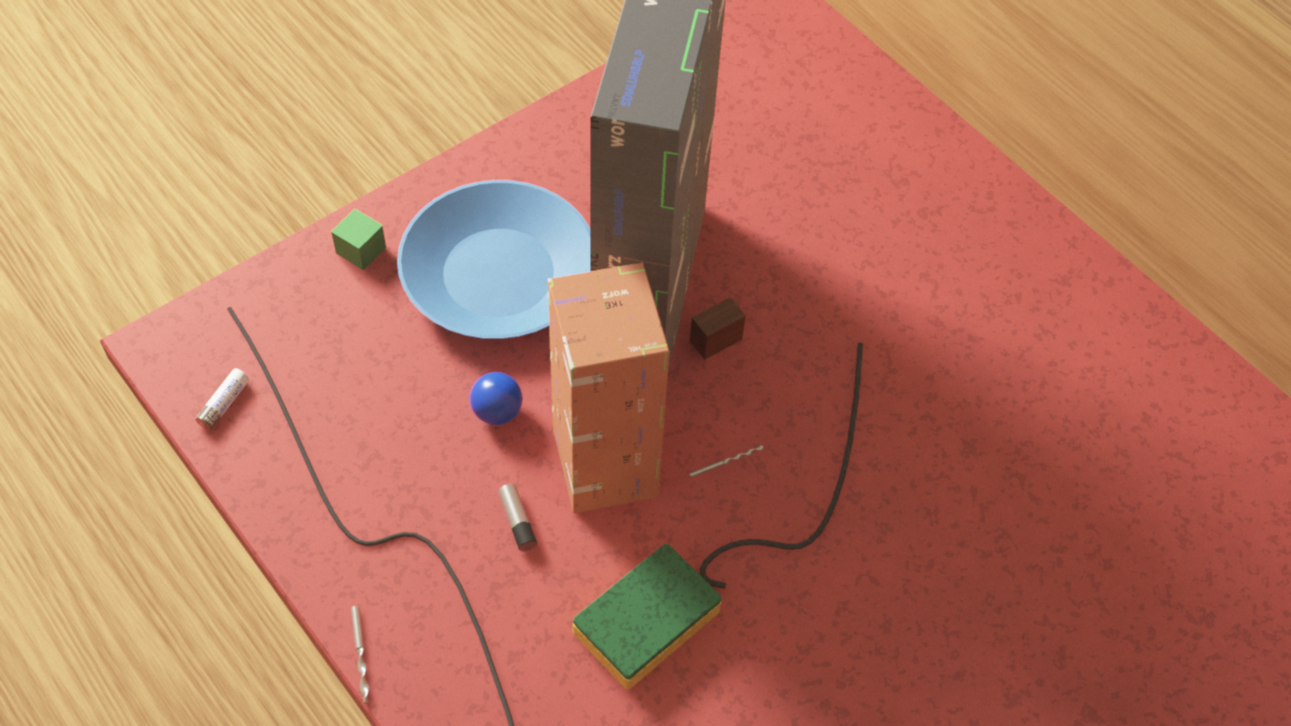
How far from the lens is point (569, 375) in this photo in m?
1.01

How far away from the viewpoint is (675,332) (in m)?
1.23

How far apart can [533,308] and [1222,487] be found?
0.55 meters

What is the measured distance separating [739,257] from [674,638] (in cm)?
35.3

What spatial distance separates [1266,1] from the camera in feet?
8.07

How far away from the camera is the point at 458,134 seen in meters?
2.26

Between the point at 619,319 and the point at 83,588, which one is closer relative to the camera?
the point at 619,319

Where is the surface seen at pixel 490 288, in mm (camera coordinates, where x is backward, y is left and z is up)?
(-1263, 125, 60)

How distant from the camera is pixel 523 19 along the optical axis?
2390mm

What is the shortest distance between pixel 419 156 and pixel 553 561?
1.21 meters

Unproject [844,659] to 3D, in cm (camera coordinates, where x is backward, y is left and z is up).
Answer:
(-110.1, -13.9, -20.8)

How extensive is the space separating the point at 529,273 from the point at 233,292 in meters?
0.24

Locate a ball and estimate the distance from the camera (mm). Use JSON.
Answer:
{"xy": [496, 398], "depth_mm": 1167}

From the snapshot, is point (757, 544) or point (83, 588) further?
point (83, 588)

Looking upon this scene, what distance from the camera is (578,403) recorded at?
1031mm

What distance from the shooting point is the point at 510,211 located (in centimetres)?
129.8

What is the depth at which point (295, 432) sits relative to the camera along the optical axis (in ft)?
3.88

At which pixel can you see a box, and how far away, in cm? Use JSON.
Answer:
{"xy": [608, 385], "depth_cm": 102.1}

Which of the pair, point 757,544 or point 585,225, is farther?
point 585,225
